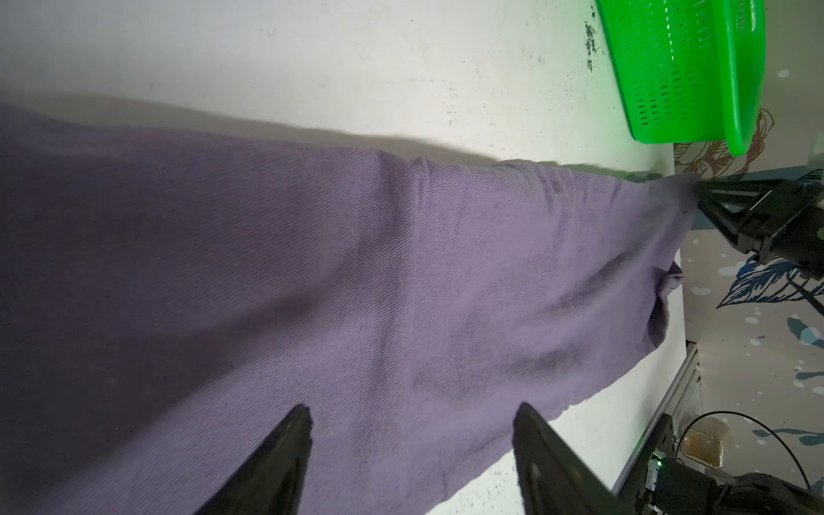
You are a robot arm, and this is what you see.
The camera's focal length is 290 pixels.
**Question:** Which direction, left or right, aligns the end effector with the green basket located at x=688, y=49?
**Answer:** right

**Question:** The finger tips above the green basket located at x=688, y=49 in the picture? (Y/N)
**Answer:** N

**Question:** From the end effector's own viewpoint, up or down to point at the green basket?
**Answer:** up

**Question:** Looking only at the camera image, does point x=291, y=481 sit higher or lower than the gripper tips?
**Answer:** lower

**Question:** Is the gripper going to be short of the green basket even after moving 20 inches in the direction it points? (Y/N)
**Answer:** N

